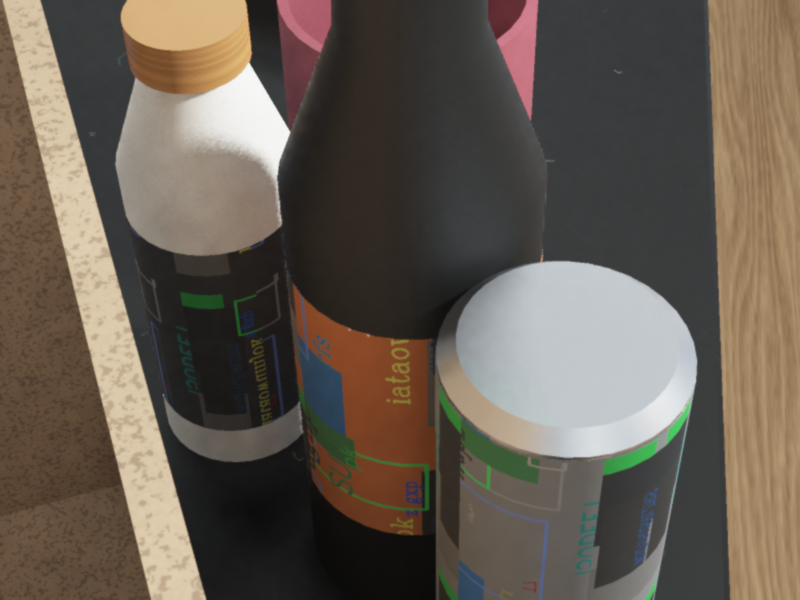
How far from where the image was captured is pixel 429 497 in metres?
0.38

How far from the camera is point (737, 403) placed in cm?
160.6

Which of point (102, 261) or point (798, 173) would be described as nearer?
point (102, 261)

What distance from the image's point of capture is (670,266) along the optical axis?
507mm

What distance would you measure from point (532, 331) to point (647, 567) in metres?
0.07

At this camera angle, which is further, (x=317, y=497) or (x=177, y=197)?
(x=317, y=497)

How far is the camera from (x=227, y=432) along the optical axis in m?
0.45

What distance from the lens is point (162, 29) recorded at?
0.36 metres

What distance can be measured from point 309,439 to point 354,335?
0.06 meters

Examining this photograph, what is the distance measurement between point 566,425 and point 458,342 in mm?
30

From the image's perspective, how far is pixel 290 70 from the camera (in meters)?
0.44

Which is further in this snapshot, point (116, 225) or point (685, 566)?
point (116, 225)

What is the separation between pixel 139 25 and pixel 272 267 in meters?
0.08

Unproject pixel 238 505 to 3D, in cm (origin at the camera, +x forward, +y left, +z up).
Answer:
(44.4, 4.7, -6.0)

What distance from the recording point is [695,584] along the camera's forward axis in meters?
0.42

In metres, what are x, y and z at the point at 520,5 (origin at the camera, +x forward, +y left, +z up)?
(0.454, -0.036, 0.088)

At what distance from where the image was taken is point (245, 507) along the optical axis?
0.44m
